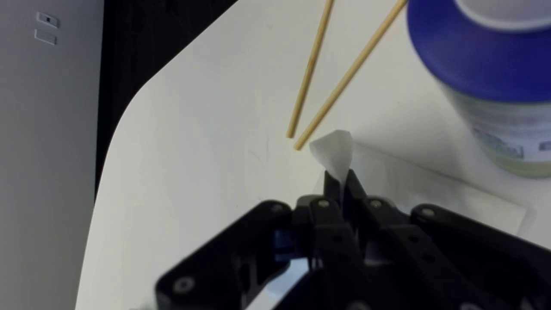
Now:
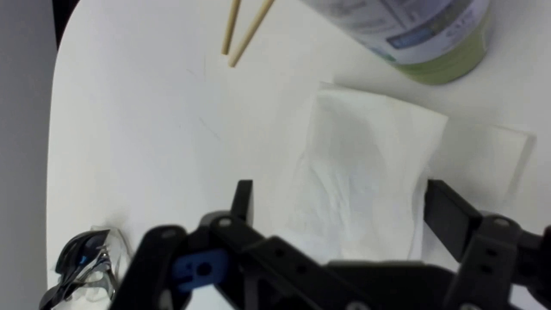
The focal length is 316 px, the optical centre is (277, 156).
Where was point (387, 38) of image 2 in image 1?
[541, 142]
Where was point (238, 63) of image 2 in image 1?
[304, 146]
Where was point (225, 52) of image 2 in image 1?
[291, 136]
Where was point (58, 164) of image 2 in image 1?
[100, 238]
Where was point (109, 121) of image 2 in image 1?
[161, 198]
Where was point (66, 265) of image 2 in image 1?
out of view
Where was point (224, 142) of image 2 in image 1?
hidden
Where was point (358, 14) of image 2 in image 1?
[537, 124]
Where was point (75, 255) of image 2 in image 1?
out of view
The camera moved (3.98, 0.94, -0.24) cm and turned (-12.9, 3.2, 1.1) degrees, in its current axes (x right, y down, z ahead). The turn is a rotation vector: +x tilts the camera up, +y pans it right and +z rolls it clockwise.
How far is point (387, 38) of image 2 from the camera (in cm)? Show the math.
In image 1: (541, 142)
Lens distortion: small
With the camera's turn undone = (541, 142) rotated by (12.9, -3.2, -1.1) degrees = (520, 66)
Shift in x = 520 - 387 = 133 px
Pixels from centre = 520 - 277 = 243 px
Depth = (focal length * move right - pixels from centre * move ahead) / shift = (316 * 3.98 - 243 * (-0.24)) / 133 = (1257.68 - (-58.32)) / 133 = 1316 / 133 = 9.9 cm
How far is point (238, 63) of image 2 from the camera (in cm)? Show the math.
In image 1: (304, 146)
Lens distortion: small
With the camera's turn undone = (304, 146) rotated by (12.9, -3.2, -1.1) degrees = (286, 73)
Shift in x = 286 - 238 = 48 px
Pixels from centre = 286 - 277 = 9 px
Depth = (focal length * move right - pixels from centre * move ahead) / shift = (316 * 3.98 - 9 * (-0.24)) / 48 = (1257.68 - (-2.16)) / 48 = 1259.84 / 48 = 26.2 cm
